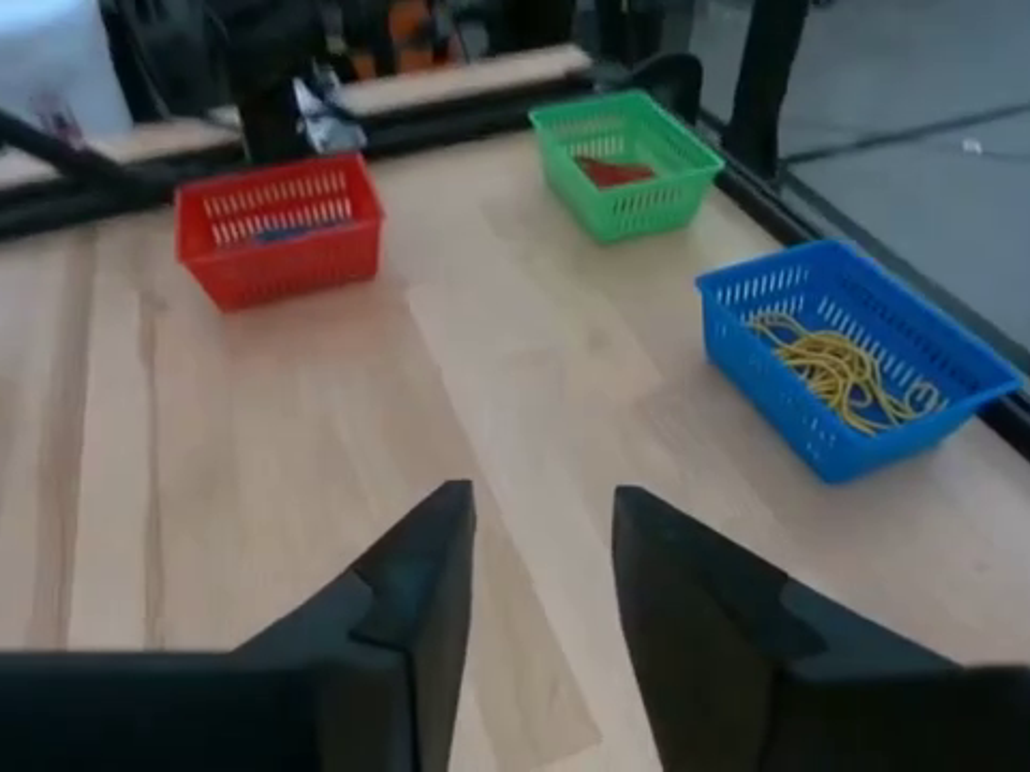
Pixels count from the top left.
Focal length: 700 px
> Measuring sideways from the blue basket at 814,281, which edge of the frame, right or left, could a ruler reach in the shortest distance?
right
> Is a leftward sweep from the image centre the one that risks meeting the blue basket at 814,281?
no
